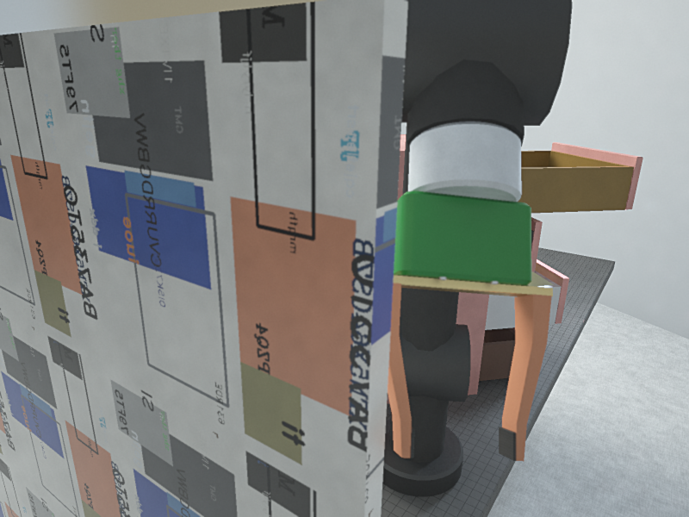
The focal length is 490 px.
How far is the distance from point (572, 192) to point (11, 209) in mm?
768

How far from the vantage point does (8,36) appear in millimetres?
379

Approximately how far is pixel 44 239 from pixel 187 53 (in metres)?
0.265

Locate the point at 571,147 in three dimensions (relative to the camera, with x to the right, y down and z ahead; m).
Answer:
(0.446, -0.217, 0.954)

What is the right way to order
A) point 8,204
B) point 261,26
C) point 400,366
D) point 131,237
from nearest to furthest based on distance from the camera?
1. point 261,26
2. point 400,366
3. point 131,237
4. point 8,204

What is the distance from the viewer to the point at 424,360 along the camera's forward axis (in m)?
0.599

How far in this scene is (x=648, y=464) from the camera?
6.229 feet

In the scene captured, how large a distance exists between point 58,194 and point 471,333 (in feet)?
2.113

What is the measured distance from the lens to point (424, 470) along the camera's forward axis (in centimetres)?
64.2

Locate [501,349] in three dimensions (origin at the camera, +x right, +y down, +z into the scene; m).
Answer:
(0.282, 0.163, 0.871)

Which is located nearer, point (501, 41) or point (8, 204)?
point (501, 41)

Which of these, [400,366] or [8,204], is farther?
[8,204]

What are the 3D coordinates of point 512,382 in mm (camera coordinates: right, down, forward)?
(109, 80, 315)

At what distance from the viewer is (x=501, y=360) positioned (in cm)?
87.9

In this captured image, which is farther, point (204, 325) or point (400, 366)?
point (204, 325)

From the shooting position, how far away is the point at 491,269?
30.4 centimetres

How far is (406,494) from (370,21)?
0.606 m

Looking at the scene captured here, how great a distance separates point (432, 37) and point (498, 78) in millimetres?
48

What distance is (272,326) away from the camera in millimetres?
288

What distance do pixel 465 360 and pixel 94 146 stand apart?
18.06 inches

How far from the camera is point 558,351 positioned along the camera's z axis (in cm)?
101.3

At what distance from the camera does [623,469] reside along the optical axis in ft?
6.150

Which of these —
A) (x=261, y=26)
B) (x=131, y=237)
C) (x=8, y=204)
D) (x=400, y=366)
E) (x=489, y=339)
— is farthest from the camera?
(x=489, y=339)
